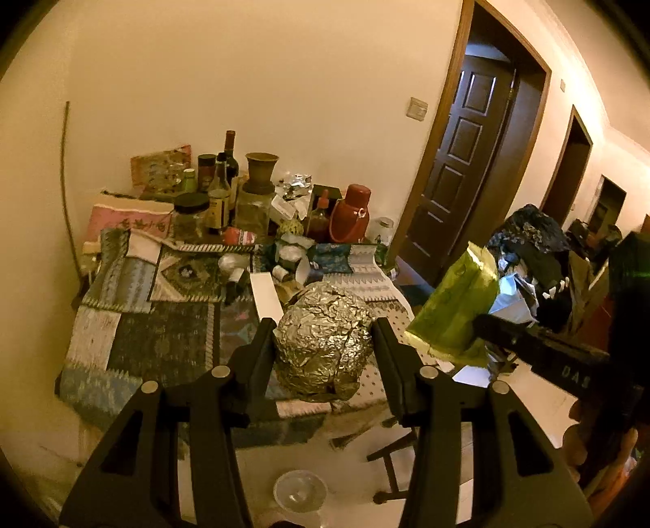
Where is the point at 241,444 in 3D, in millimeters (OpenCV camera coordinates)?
(-164, 356, 371)

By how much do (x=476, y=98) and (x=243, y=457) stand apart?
2.495 m

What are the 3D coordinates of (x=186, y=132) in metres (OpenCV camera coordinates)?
(-0.472, -0.440, 0.671)

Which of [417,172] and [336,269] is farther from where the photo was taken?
[417,172]

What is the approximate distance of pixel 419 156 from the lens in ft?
3.161

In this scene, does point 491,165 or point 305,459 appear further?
point 491,165

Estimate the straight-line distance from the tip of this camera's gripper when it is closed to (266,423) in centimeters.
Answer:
29.0

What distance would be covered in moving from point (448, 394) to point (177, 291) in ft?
1.758

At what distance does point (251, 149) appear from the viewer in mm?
784

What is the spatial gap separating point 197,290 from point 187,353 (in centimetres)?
15.8

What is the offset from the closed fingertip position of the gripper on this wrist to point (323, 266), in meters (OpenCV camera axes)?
(-0.006, -0.023, 0.527)

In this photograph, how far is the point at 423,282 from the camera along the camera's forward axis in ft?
6.635

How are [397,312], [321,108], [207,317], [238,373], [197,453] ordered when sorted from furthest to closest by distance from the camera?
[321,108] → [397,312] → [207,317] → [238,373] → [197,453]

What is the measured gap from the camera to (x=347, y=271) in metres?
0.665

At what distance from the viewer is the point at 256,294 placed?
498mm

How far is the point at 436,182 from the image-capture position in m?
1.790

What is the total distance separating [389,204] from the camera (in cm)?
107.8

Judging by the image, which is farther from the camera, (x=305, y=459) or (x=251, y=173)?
(x=305, y=459)

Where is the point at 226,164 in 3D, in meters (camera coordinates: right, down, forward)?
(-0.282, -0.277, 0.638)

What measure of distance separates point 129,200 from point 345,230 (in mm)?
624

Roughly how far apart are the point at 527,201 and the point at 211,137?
6.409 feet

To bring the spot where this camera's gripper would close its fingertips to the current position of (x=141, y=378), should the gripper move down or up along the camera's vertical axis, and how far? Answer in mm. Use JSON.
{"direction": "down", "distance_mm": 156}

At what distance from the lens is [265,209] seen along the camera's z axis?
62.7cm

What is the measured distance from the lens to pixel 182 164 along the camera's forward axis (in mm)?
706

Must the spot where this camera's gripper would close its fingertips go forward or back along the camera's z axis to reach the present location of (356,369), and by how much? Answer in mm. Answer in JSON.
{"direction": "back", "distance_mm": 29}

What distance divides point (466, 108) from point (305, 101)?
4.658 feet

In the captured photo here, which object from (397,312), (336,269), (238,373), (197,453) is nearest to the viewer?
(197,453)
